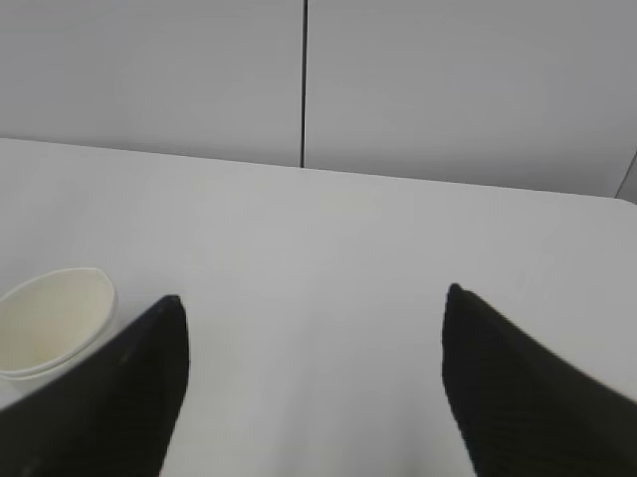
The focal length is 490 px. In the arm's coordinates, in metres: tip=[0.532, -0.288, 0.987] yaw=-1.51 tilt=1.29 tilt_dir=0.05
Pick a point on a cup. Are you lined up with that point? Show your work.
Cup: at (58, 317)
Where the gripper would land, going straight down: below the picture
Offset right in the picture ≈ -0.158 m
Offset up in the picture ≈ 0.132 m
Picture right, in the arm's axes = (cos(yaw), sin(yaw)) = (cos(-1.51), sin(-1.51)) = (0.061, -0.998)
Picture up, in the arm's axes = (-sin(yaw), cos(yaw)) = (0.998, 0.061)
Move = offset right × picture right + offset up × picture up = -0.158 × (0.061, -0.998) + 0.132 × (0.998, 0.061) = (0.122, 0.166) m
New position = tip + move = (0.532, -0.288) + (0.122, 0.166) = (0.654, -0.122) m
Distance to move = √(0.122² + 0.166²) = 0.206 m
Lined up (within 0.02 m)? 0.206 ≥ 0.02, so no
